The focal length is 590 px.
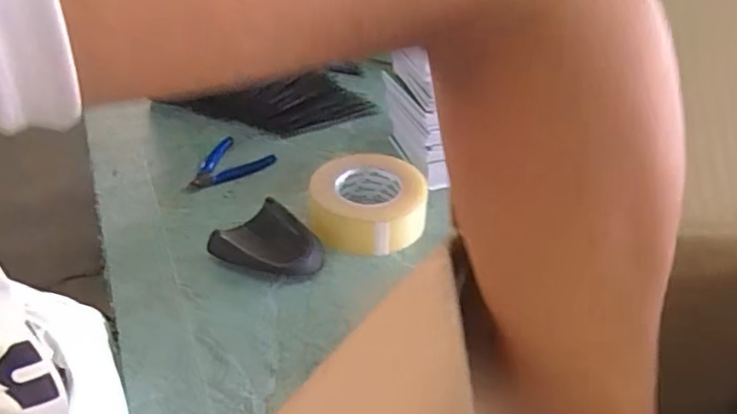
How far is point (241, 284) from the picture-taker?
2.042 ft

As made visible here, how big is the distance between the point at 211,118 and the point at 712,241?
0.797 metres

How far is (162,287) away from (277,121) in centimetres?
36.5

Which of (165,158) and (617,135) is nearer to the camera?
(617,135)

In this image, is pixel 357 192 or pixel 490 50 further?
pixel 357 192

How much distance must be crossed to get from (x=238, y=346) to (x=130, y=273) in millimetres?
168

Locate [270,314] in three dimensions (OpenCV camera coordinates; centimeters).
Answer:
(-9.6, 10.6, 58.7)

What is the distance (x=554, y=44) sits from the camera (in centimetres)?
16.1

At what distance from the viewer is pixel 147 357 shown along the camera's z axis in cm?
54.9

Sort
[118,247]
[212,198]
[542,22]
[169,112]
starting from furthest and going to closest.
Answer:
[169,112], [212,198], [118,247], [542,22]

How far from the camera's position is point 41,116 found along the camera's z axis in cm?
12.9

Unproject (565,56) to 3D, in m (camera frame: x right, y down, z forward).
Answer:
(0.053, -0.041, 0.161)

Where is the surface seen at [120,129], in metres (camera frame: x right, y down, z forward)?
(-0.375, -0.117, 0.899)

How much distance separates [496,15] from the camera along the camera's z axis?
0.522 ft

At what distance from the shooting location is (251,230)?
0.672 meters

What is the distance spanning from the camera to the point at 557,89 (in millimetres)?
164

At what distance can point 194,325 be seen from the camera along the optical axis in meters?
0.576

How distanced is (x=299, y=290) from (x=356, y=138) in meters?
0.315

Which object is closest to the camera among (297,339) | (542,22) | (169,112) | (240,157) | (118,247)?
(542,22)

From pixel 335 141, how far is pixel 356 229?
23.3cm

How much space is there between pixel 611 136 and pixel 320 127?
29.78 inches

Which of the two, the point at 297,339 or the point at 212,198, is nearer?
the point at 297,339

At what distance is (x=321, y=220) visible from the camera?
0.691m
